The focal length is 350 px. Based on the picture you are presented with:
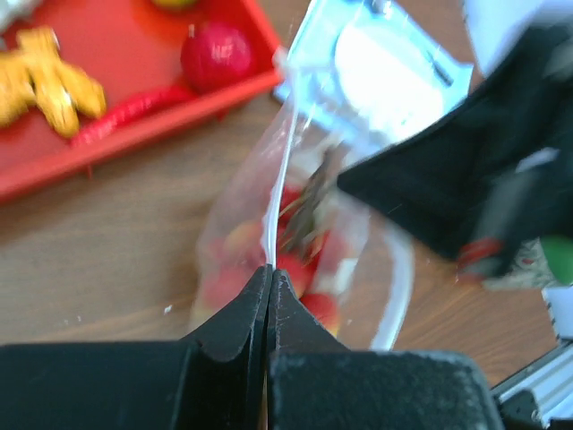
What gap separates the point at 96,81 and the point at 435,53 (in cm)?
54.9

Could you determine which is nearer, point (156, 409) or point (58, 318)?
point (156, 409)

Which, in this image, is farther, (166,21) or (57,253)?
(166,21)

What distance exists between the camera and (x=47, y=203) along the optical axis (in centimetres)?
30.6

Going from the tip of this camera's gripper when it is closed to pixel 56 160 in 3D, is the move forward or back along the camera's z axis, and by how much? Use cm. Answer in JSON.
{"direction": "forward", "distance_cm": 9.9}

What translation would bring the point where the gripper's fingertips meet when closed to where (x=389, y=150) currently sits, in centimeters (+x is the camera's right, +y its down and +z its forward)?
(5.6, -5.7, 2.4)

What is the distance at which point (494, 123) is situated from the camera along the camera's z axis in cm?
13.1

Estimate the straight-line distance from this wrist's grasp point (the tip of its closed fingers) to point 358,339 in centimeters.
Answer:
31.0

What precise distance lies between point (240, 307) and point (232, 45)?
0.309 m

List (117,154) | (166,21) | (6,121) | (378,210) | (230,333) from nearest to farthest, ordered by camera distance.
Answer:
(230,333)
(378,210)
(6,121)
(117,154)
(166,21)

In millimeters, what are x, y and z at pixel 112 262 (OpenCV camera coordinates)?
(-166, 41, 321)

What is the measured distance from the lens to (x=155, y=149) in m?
0.359

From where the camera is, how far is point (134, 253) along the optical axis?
1.085ft

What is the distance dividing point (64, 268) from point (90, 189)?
0.245 ft

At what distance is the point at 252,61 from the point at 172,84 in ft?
0.309

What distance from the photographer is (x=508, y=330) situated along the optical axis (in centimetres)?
56.7

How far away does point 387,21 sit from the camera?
55.8 centimetres

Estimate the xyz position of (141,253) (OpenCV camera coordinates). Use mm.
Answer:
(-144, 34, 334)

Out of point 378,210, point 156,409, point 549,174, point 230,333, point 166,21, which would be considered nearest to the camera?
point 156,409

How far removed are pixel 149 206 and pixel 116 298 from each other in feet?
0.302

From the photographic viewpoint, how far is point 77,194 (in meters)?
0.318

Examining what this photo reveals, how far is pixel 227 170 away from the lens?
391 millimetres

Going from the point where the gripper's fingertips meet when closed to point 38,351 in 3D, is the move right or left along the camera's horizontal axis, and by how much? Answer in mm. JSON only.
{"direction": "left", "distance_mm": 16}

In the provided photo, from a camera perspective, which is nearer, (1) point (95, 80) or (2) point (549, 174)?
(2) point (549, 174)

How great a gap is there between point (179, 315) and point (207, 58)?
0.249m

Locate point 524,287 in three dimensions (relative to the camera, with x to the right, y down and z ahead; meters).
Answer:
(0.340, 0.101, 0.507)

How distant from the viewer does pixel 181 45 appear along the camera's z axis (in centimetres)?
38.9
